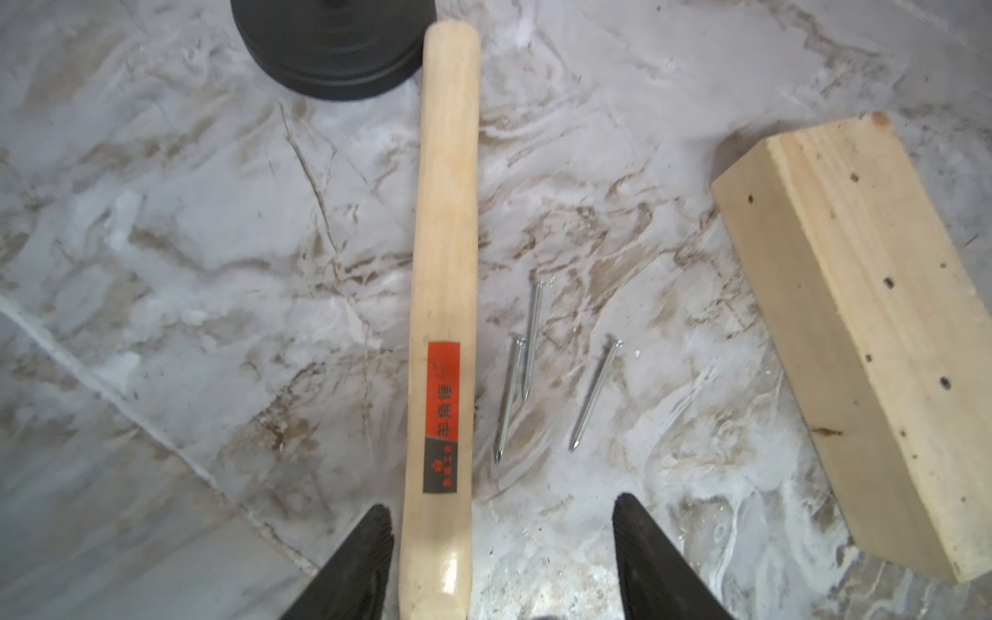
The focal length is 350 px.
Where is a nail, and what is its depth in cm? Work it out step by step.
Position in the image: (618, 343)
Edges: (570, 450), (618, 339)
Size in pixels = √((618 − 570)² + (450 − 339)²) = 121 px
Physical size ≈ 5.8 cm
Distance = focal length × physical size ÷ size in pixels = 350 × 5.8 ÷ 121 = 16.8 cm
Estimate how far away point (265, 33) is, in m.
0.180
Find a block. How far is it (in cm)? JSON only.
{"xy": [873, 308], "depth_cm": 16.1}
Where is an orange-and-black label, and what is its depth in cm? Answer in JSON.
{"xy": [442, 352], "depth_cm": 15.2}
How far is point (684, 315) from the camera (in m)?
0.193
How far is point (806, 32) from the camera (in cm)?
24.3
